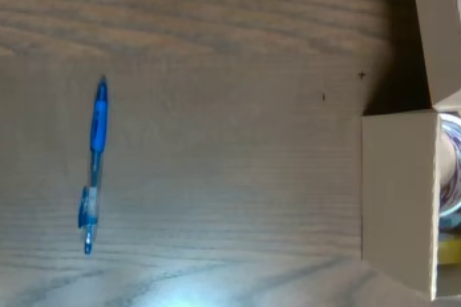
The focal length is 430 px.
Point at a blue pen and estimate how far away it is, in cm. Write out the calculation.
Pixel: (89, 209)
Opposite edges: (85, 252), (101, 78)
Size in the image = sqrt((101 - 85)^2 + (252 - 78)^2) = 175 px
True size ≈ 14.7 cm
Distance = focal length * true size / size in the image = 430 * 14.7 / 175 = 36.1 cm
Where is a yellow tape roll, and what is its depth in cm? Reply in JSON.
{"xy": [452, 242], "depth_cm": 35.4}
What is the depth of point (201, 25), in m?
0.351
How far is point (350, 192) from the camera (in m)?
0.389
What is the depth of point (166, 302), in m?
0.392
